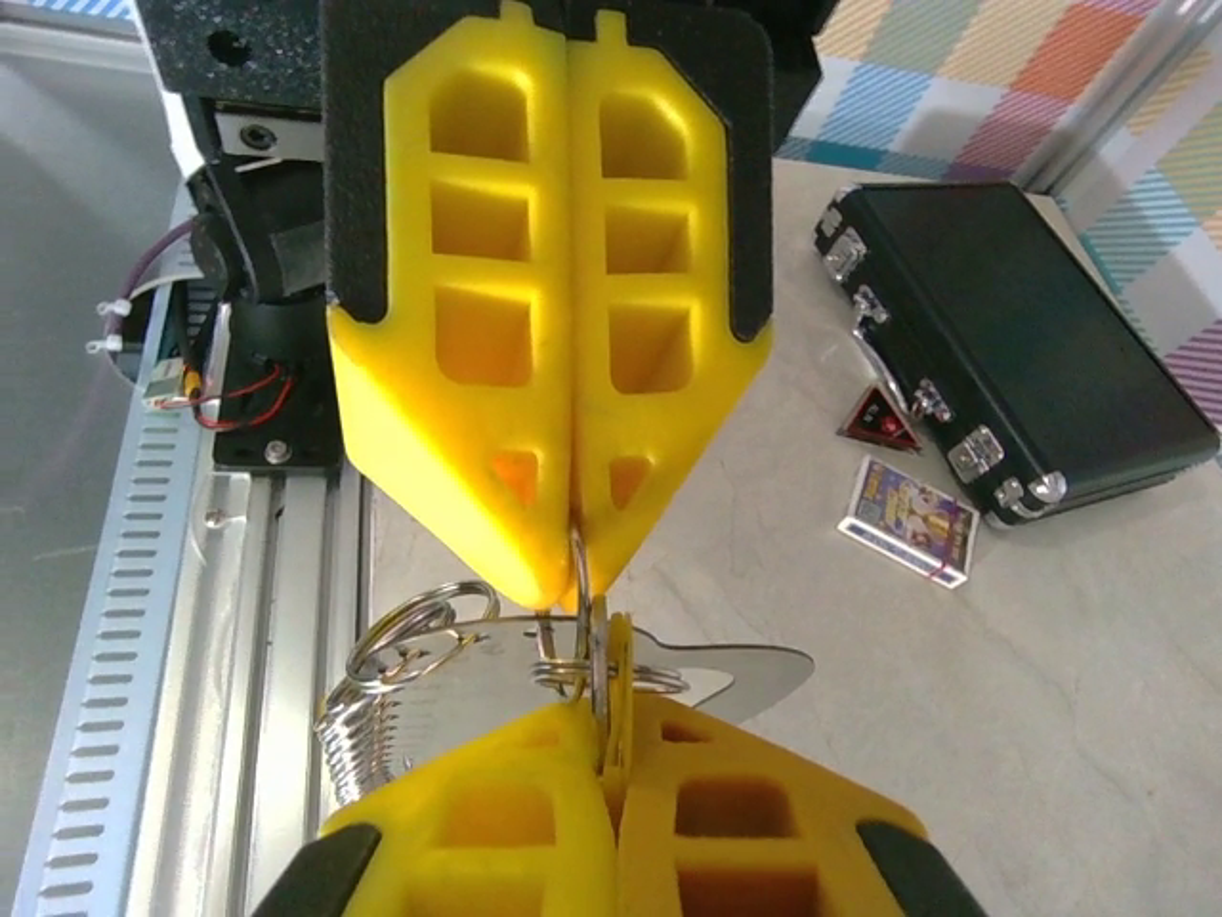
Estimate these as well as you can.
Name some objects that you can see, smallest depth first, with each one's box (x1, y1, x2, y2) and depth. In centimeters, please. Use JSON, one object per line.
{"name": "black briefcase", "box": [815, 183, 1218, 525], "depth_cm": 52.9}
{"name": "dark red triangular object", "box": [838, 386, 920, 451], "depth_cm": 56.2}

